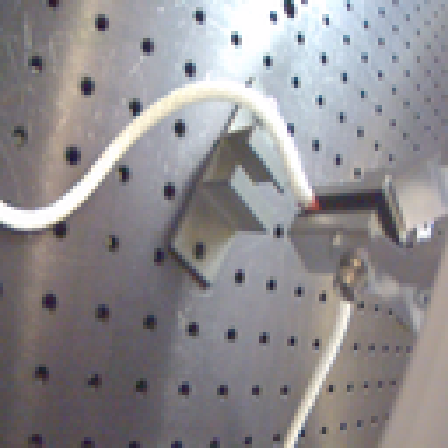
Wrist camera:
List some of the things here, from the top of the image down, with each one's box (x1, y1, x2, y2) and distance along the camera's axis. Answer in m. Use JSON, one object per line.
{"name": "white cable", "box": [0, 80, 315, 231], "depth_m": 0.129}
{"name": "gray metal bracket", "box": [172, 108, 287, 287], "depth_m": 0.176}

